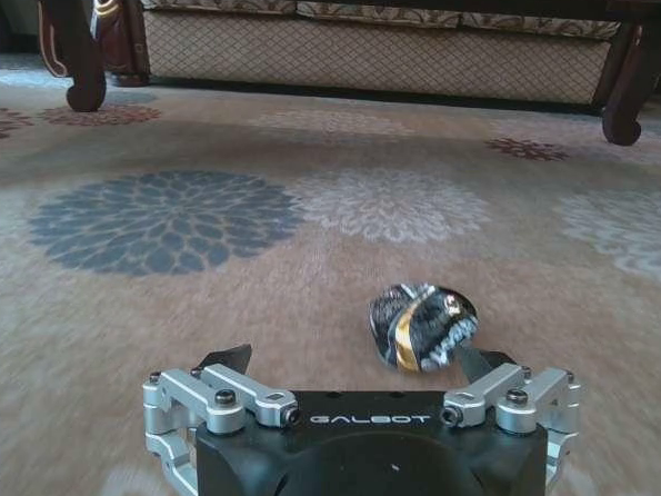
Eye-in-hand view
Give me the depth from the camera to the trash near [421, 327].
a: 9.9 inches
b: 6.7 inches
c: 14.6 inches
c
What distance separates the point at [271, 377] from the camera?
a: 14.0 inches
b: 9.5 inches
a
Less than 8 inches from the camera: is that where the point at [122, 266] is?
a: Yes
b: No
b
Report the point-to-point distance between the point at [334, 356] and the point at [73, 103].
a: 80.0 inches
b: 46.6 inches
b
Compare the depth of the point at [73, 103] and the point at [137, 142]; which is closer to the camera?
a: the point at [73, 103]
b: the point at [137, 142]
b
